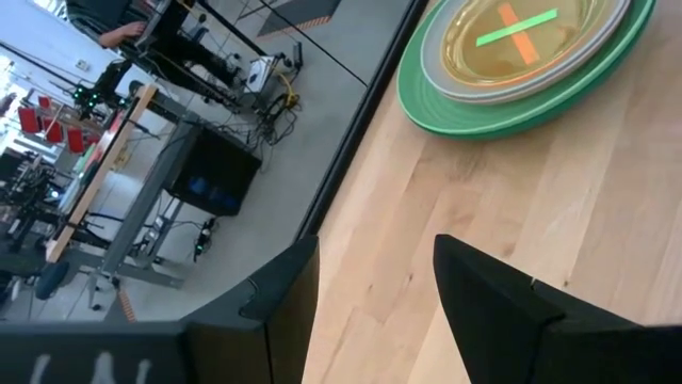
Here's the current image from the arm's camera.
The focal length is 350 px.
Tell me the distance between the camera and the spot at (460, 101). Give it in m. Answer in JSON.
Answer: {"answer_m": 0.37}
At what distance from the camera does the spot at (260, 74) appear? Give it in m. Answer in JSON.
Answer: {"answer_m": 2.98}
Camera-wise, the spot at (282, 288) or the spot at (249, 221), which is closer? Answer in JSON.
Answer: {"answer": "spot at (282, 288)"}
Checking: how far is the spot at (155, 16) from my camera right now? Give it in m. Answer in JSON.
Answer: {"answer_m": 2.41}
